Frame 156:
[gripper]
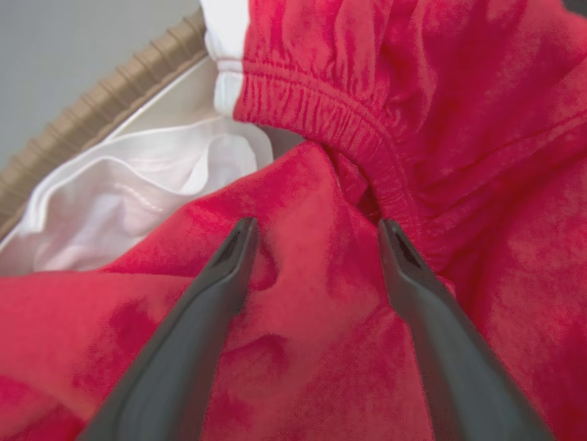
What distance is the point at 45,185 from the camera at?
I'd say 90 mm.
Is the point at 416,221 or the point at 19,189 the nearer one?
The point at 19,189 is closer to the camera.
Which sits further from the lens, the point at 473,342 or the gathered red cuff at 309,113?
I think the gathered red cuff at 309,113.
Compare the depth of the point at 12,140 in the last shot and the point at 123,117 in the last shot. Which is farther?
The point at 12,140 in the last shot.
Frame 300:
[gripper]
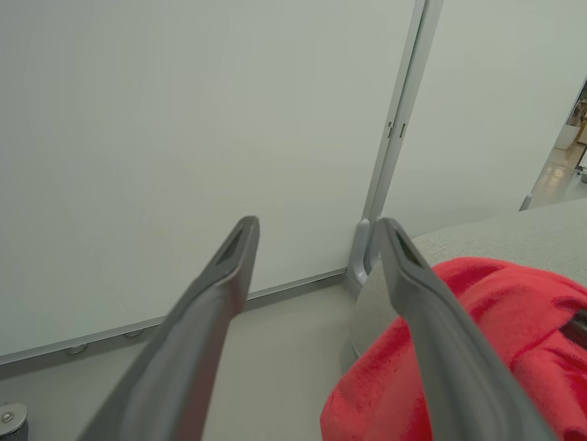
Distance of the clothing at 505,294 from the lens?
About 119 mm from the camera.
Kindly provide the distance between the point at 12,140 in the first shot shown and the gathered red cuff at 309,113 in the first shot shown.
Somewhere around 275 mm.
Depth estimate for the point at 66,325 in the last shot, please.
Close to 542 mm.
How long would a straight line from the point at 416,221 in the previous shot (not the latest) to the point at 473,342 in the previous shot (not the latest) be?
The distance is about 84 mm.
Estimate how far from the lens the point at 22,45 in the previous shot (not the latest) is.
Depth: 254 mm.
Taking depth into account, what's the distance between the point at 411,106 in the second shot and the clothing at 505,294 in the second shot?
About 685 mm apart.
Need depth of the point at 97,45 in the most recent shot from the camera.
Roughly 374 mm from the viewpoint.
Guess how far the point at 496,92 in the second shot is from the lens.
About 820 mm.
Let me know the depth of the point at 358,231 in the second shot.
It's about 807 mm away.
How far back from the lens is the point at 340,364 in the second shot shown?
Somewhere near 672 mm.
